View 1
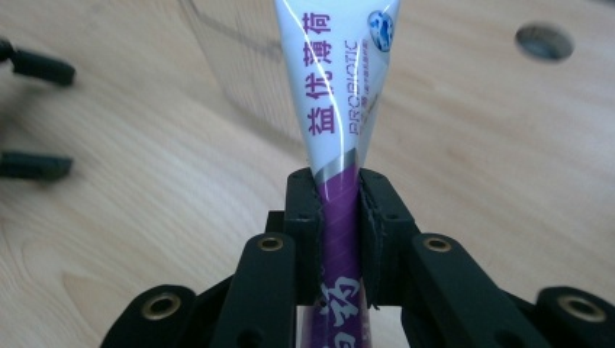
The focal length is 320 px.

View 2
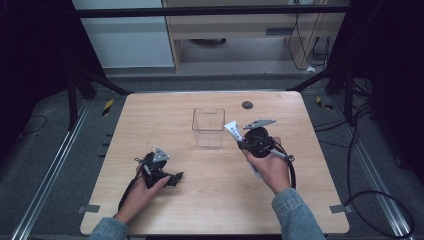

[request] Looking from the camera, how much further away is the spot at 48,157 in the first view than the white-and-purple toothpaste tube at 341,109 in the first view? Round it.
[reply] 0.14 m
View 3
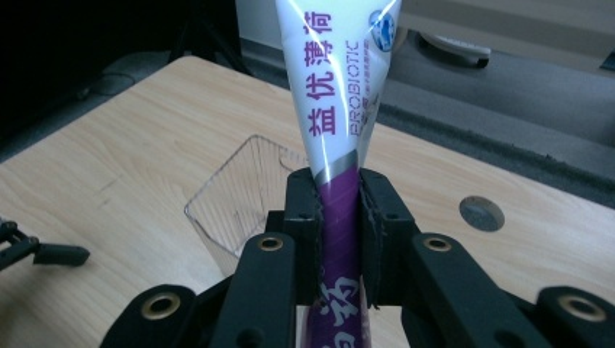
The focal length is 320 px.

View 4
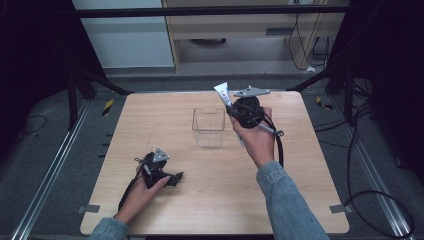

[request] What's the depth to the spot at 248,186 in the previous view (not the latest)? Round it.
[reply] 0.29 m
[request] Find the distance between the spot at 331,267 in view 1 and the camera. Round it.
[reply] 0.09 m
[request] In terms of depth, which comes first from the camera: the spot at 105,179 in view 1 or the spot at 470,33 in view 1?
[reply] the spot at 105,179 in view 1
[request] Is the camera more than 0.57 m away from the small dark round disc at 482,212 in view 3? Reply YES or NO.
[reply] NO
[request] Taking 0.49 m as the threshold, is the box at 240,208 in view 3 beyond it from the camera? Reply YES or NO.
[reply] NO
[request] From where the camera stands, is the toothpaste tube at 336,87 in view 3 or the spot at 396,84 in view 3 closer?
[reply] the toothpaste tube at 336,87 in view 3
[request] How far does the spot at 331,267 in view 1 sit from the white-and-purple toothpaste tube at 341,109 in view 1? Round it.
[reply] 0.04 m
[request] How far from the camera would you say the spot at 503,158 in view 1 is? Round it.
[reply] 0.24 m
